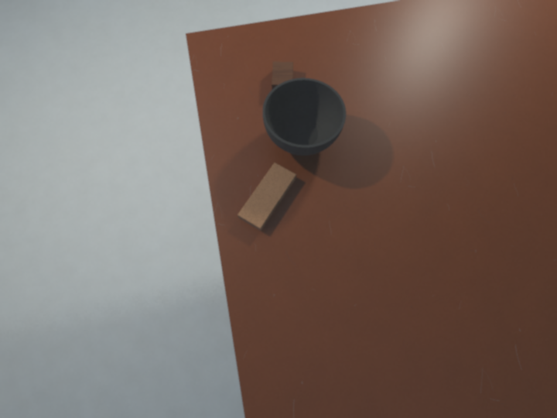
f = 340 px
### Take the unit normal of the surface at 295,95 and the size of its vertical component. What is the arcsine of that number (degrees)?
23

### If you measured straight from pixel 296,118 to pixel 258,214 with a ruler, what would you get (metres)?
0.22

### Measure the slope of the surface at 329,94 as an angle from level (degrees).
84

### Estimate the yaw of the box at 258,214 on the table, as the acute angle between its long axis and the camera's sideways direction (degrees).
58

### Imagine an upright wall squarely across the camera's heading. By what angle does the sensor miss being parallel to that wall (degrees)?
69

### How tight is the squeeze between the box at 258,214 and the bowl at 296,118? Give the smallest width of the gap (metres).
0.03

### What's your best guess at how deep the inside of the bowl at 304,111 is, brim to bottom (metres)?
0.07

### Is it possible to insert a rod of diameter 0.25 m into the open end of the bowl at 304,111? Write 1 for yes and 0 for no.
0

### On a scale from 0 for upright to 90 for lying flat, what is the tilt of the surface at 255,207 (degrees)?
90

